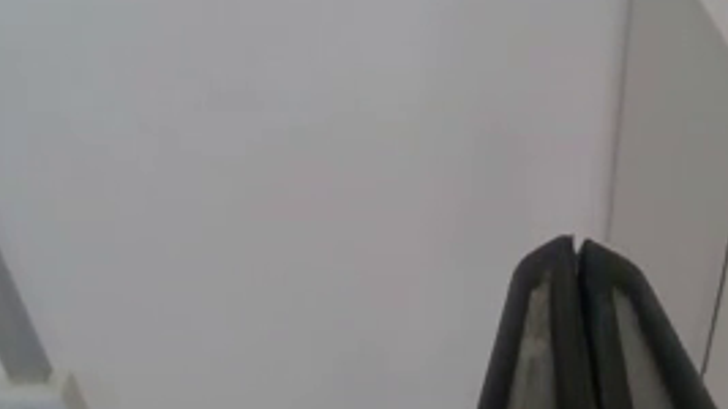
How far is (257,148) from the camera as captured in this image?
2.510ft

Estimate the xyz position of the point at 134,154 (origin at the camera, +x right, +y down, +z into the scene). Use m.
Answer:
(-0.182, -0.038, 0.774)

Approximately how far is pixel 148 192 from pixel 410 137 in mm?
226

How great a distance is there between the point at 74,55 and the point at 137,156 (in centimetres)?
9.1

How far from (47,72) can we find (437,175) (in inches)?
12.19

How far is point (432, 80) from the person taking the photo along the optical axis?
2.371 feet

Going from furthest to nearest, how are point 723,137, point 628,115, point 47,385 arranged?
point 47,385 → point 628,115 → point 723,137

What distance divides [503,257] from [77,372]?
433 millimetres

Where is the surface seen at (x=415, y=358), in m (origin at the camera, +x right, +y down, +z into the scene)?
(0.053, 0.155, 0.889)

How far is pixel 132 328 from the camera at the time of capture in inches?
34.62

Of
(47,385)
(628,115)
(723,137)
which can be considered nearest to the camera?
(723,137)

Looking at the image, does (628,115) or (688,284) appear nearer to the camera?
(688,284)

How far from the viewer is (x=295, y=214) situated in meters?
0.800

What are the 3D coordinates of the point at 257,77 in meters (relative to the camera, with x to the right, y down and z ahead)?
(-0.079, -0.096, 0.730)

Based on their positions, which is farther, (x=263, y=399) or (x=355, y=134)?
(x=263, y=399)

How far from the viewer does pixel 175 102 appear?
745mm

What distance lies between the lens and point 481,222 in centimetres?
79.3

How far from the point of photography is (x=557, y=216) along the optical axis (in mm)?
785

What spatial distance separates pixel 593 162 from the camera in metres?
0.754

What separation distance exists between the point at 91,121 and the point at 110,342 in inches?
9.35

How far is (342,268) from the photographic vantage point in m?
0.830

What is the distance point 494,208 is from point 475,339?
0.147 meters

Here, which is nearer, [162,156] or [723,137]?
[723,137]
